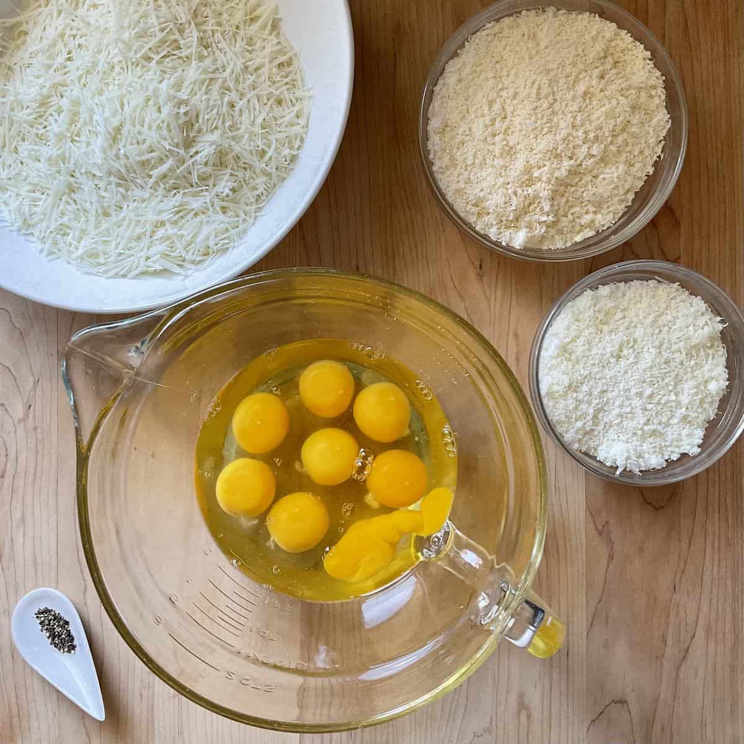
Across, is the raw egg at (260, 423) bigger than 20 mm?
yes
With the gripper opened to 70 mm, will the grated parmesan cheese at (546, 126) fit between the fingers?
no
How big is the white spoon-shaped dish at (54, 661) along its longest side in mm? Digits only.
84
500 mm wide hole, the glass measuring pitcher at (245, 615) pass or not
yes
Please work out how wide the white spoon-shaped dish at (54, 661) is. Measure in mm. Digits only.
35
